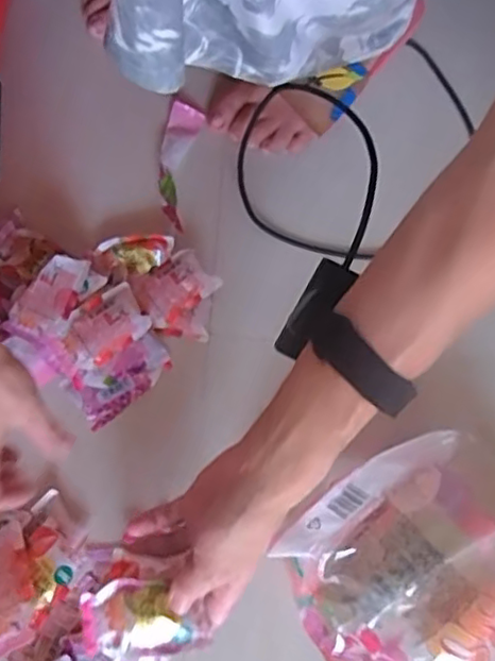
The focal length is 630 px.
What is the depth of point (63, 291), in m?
0.52
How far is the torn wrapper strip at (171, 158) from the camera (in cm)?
59.7
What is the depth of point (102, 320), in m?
0.52
